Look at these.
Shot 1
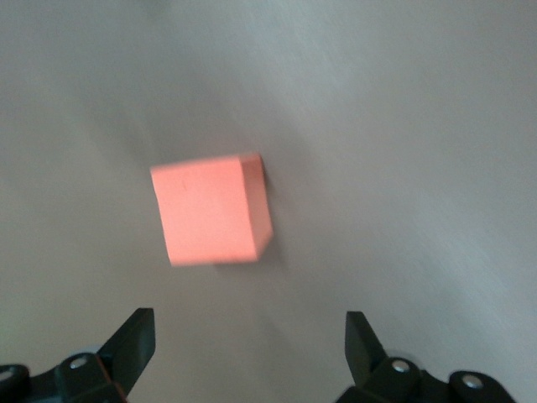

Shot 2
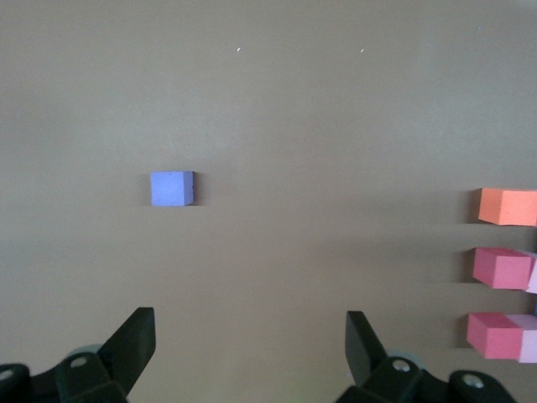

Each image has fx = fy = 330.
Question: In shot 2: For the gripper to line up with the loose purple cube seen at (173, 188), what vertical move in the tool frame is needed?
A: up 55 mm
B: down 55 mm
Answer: A

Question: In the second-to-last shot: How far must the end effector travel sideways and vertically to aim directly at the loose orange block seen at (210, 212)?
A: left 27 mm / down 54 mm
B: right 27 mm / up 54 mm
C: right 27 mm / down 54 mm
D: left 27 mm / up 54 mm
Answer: D

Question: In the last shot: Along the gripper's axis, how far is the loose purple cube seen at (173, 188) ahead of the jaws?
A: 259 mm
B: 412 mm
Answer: B

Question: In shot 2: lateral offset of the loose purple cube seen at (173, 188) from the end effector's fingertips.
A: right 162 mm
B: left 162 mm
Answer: B

